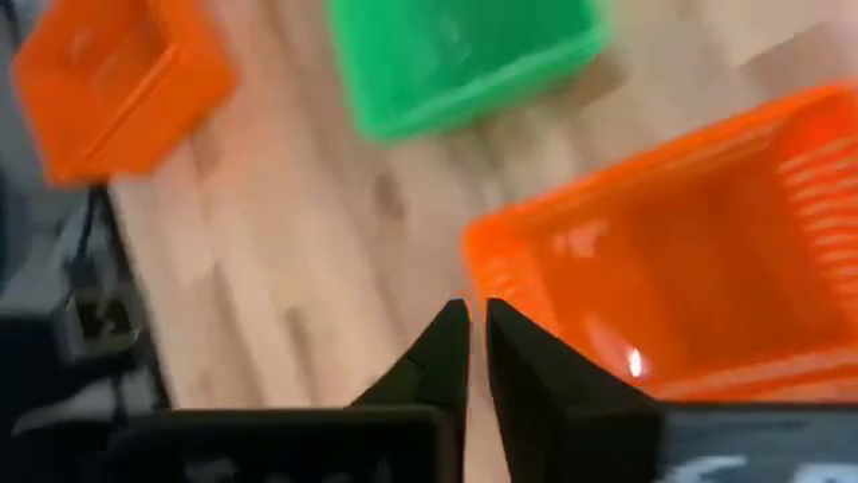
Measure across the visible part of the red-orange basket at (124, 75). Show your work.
True size ≈ 14.2 cm
Edge pixels: (25, 112), (219, 45)
Apparent size = √((219 - 25)² + (112 - 45)²) = 205 px
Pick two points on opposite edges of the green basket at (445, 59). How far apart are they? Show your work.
True size ≈ 10.9 cm
Edge pixels: (341, 70), (577, 70)
Apparent size = 577 - 341 = 236 px
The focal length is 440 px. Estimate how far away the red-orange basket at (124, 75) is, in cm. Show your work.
Distance from the camera = focal length × true size / apparent size = 440 × 14.2 / 205 = 30.5 cm
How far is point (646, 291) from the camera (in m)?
0.218
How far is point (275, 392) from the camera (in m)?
0.309
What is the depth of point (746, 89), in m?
0.201
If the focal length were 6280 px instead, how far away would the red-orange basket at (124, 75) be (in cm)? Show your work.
Distance from the camera = focal length × true size / apparent size = 6280 × 14.2 / 205 = 435.0 cm
